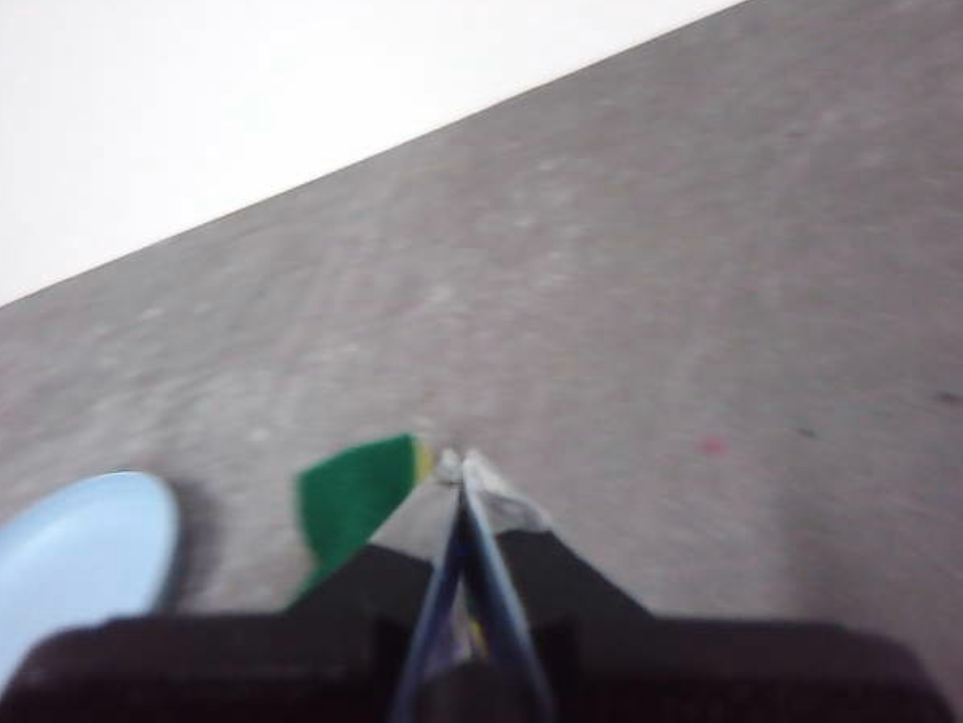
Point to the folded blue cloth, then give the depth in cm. Folded blue cloth not found.
Left of the end effector or right of it, where's the plate at pixel (50, 571)? Left.
